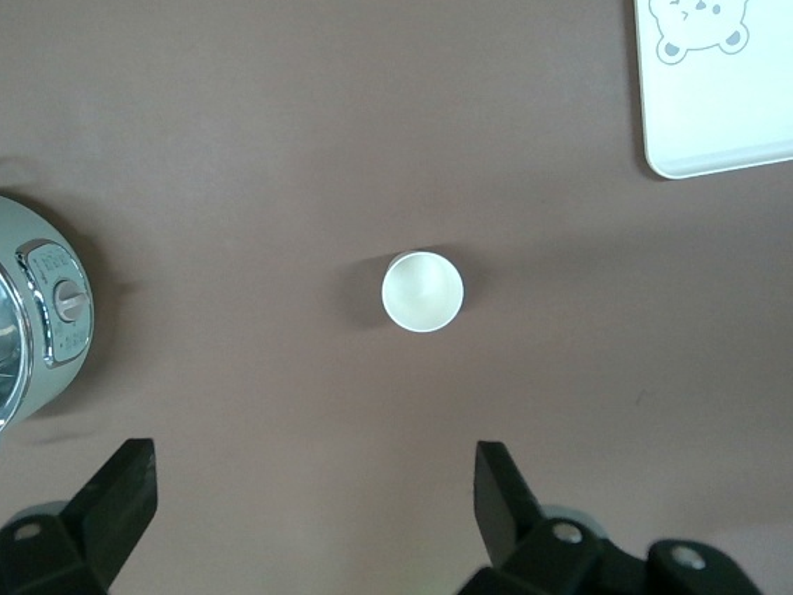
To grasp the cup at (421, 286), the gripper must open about 8.2 centimetres.
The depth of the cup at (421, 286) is 59.2 centimetres.
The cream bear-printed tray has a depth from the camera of 54.3 centimetres.
